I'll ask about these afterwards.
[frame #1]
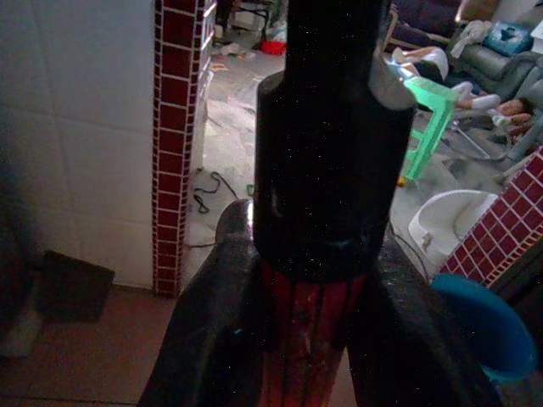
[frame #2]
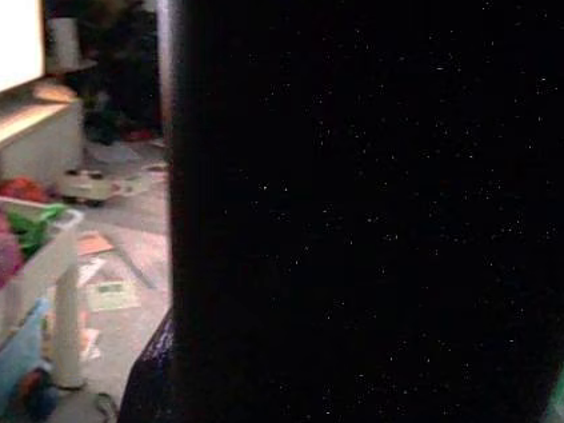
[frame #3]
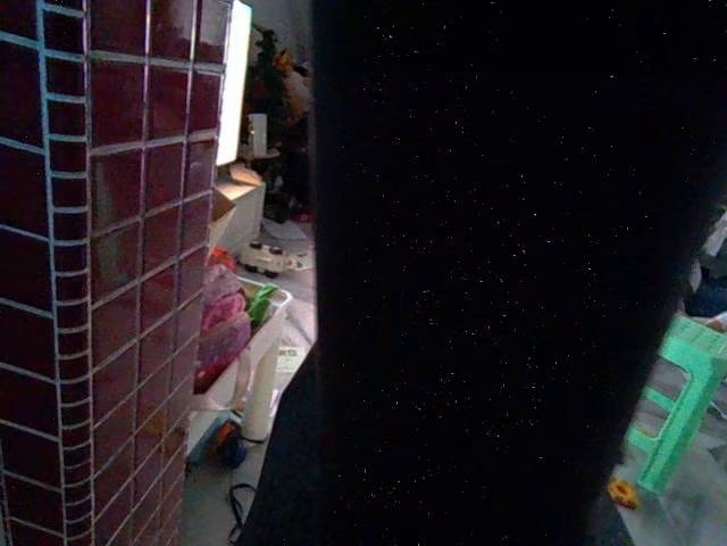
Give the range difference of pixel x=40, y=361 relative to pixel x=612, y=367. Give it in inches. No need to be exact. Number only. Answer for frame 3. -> 9
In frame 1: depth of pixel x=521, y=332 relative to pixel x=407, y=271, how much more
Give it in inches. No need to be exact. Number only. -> 29
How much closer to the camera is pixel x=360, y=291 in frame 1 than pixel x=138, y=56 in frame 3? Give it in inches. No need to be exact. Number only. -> 7
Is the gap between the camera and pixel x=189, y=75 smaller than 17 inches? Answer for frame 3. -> Yes.
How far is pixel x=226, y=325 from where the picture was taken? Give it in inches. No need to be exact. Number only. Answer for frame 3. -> 27
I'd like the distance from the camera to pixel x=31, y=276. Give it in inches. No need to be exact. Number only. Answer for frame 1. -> 32
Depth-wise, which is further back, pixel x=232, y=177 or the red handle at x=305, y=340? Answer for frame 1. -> pixel x=232, y=177
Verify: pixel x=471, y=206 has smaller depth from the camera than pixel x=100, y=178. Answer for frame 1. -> No.
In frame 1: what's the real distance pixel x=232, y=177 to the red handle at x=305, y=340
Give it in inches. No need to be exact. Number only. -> 53
